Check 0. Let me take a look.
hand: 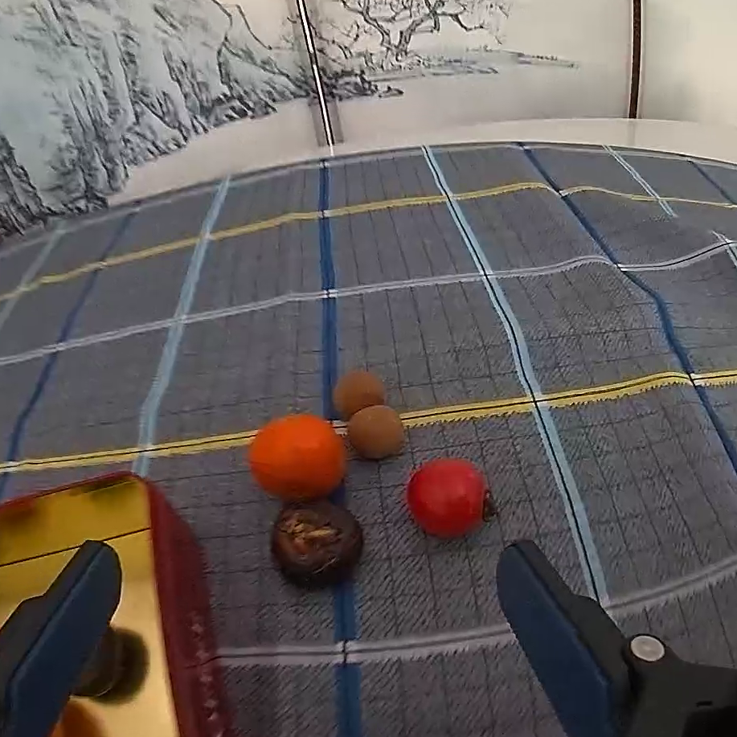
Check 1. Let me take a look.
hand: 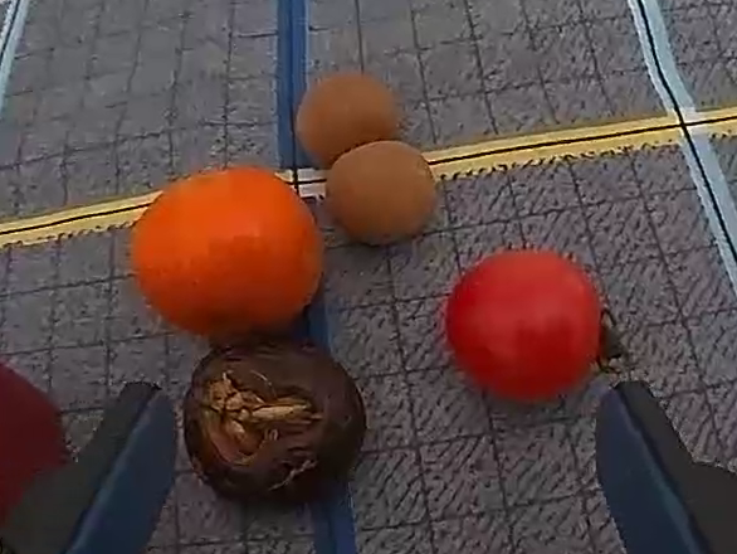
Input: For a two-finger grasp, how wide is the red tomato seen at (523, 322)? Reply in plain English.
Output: Looks like 1.3 inches.
